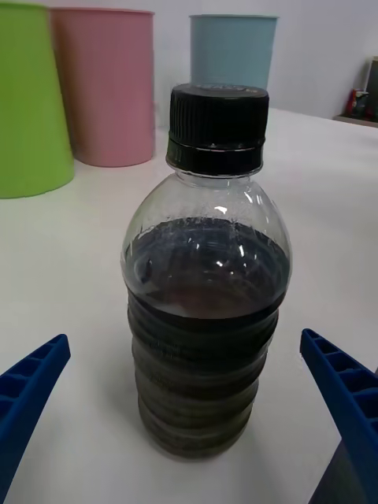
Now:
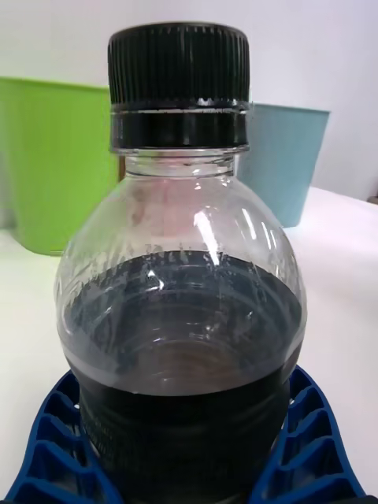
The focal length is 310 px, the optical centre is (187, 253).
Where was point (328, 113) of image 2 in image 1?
[276, 18]
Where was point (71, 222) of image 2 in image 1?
[22, 161]
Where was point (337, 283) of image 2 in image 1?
[289, 193]
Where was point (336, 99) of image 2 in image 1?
[293, 7]
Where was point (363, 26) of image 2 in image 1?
out of view
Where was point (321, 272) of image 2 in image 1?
[275, 186]
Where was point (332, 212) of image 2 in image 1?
[291, 131]
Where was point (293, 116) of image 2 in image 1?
[239, 26]
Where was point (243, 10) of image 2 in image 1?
out of view
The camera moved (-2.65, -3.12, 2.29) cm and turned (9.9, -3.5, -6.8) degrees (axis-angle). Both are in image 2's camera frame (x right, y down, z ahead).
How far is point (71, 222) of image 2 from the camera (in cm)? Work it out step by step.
In image 1: (22, 161)
Lens distortion: small
Corrected for the turn = (22, 161) rotated by (-9.9, 3.5, 6.8) degrees = (59, 202)
Parallax in y = 202 − 222 = -20 px
Pixels from centre = 202 − 253 = -51 px
Depth = (focal length × move down − pixels from centre × move ahead) ÷ parallax = (310 × (-3.12) − (-51) × 2.29) ÷ (-20) = (-967.2 − (-116.79)) ÷ (-20) = -850.41 ÷ (-20) = 42.5 cm
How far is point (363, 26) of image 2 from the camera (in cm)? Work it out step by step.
In image 1: out of view, so can't triangulate
Estimated depth ≈ 87.7 cm
